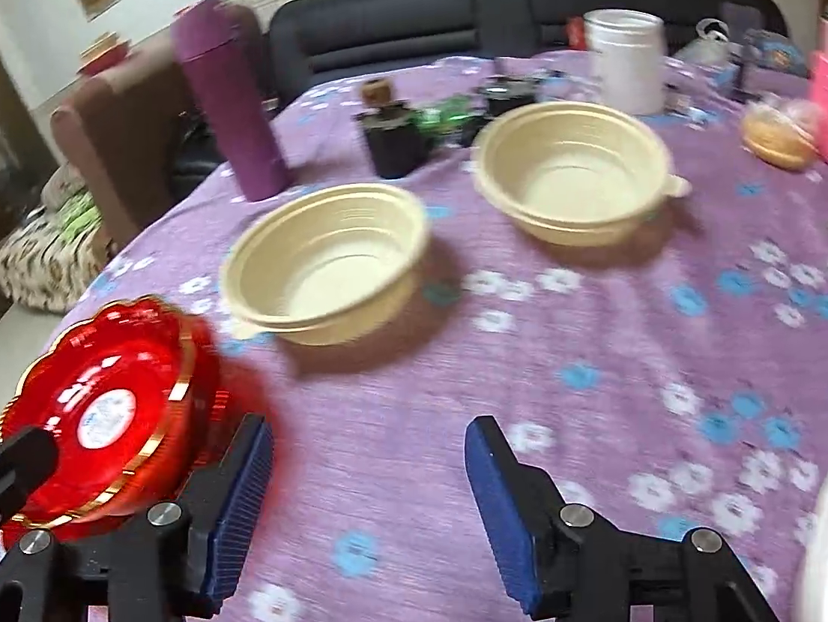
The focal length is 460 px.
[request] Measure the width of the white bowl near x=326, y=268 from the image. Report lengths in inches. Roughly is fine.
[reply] 5 inches
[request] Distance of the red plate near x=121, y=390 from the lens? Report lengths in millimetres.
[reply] 253 millimetres
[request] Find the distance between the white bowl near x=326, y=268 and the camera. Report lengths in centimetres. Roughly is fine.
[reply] 36 centimetres
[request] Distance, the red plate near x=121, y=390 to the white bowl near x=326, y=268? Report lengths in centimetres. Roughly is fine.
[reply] 18 centimetres
